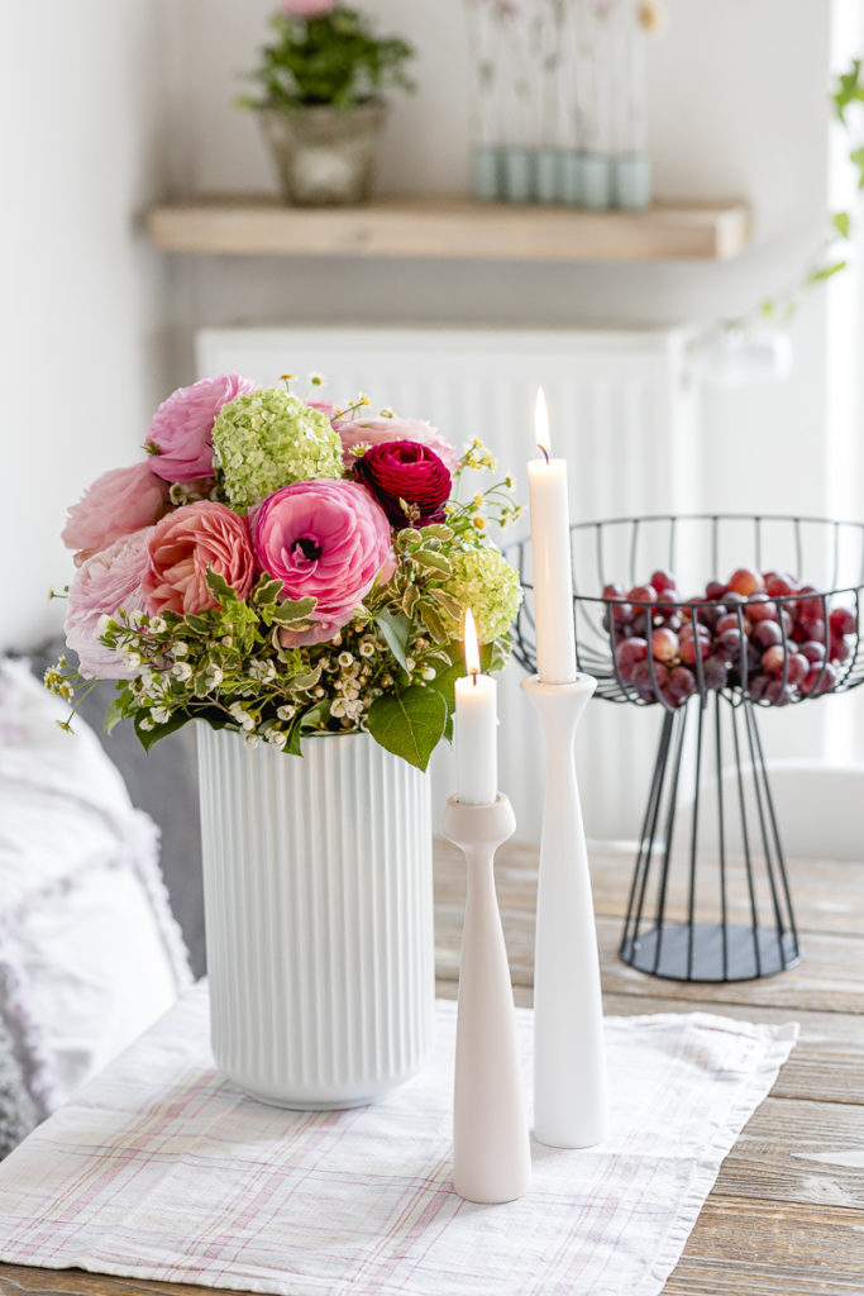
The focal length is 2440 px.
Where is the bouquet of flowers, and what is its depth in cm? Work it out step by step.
Position in the image: (286, 572)
Endpoints: (76, 576), (511, 568)
Apparent size = √((511 − 76)² + (576 − 568)²) = 435 px
Real size ≈ 23.7 cm
Depth = focal length × real size ÷ apparent size = 2440 × 23.7 ÷ 435 = 132.9 cm
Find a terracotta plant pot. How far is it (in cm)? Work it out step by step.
Position in the image: (324, 152)
Endpoints: (270, 148), (375, 155)
Apparent size = √((375 − 270)² + (155 − 148)²) = 105 px
Real size ≈ 10.9 cm
Depth = focal length × real size ÷ apparent size = 2440 × 10.9 ÷ 105 = 253.3 cm
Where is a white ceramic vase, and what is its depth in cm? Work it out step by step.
Position in the image: (318, 916)
Endpoints: (305, 743), (330, 1105)
Apparent size = √((330 − 305)² + (1105 − 743)²) = 363 px
Real size ≈ 20.5 cm
Depth = focal length × real size ÷ apparent size = 2440 × 20.5 ÷ 363 = 137.8 cm
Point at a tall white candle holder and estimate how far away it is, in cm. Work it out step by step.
Position in the image: (564, 942)
Endpoints: (561, 686), (569, 1144)
Apparent size = √((569 − 561)² + (1144 − 686)²) = 458 px
Real size ≈ 25.2 cm
Depth = focal length × real size ÷ apparent size = 2440 × 25.2 ÷ 458 = 134.3 cm
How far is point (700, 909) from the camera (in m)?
1.723
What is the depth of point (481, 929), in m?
1.272
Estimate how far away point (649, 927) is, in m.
1.684
